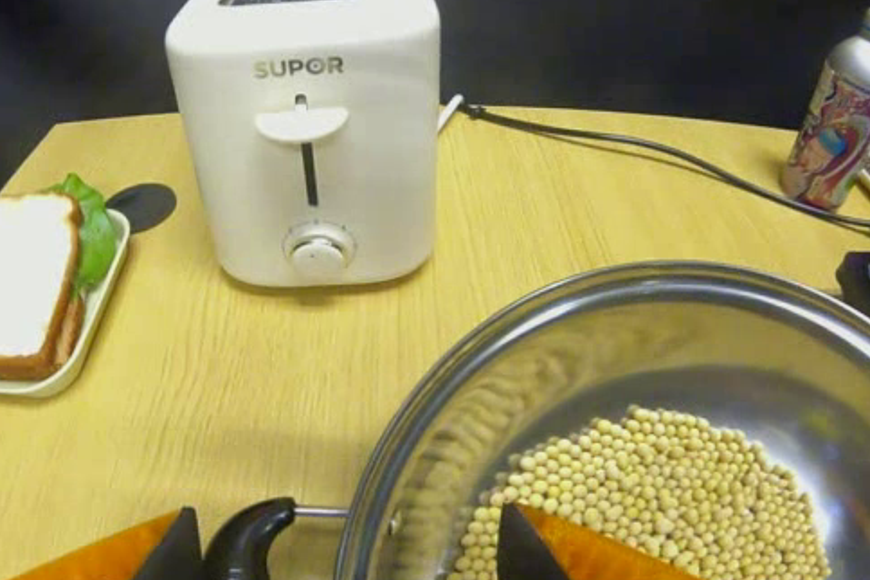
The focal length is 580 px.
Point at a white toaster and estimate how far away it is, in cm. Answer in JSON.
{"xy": [305, 114], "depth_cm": 22.2}
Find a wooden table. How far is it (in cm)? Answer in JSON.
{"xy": [222, 380], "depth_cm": 26.7}
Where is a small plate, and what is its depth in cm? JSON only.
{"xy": [45, 386], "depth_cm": 24.1}
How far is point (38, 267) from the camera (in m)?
0.27
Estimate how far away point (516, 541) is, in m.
0.13
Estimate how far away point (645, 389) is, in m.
0.23
